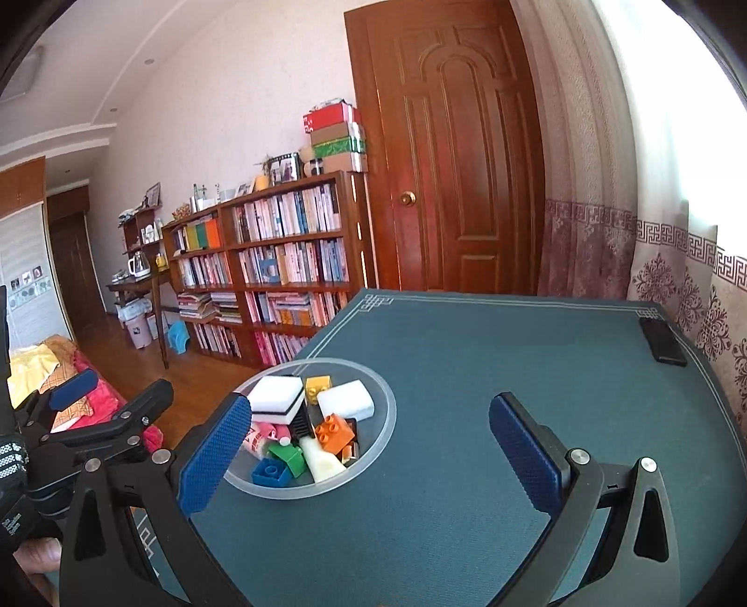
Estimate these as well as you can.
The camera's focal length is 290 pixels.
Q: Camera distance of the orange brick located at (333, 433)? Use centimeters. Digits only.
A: 27.1
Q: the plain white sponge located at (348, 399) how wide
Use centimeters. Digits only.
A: 5.9
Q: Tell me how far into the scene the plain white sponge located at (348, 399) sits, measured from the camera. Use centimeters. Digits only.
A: 32.4
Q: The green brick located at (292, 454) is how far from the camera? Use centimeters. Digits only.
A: 25.3
